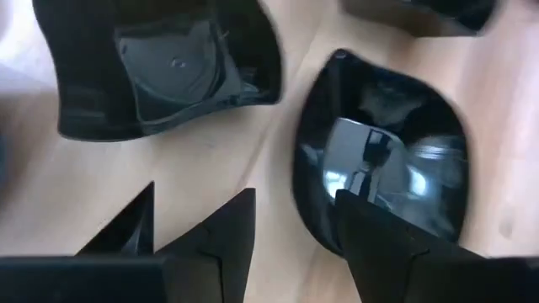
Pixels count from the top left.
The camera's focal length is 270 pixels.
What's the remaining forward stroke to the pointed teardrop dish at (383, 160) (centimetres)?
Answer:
2.8 centimetres
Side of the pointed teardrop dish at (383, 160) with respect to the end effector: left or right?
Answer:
right
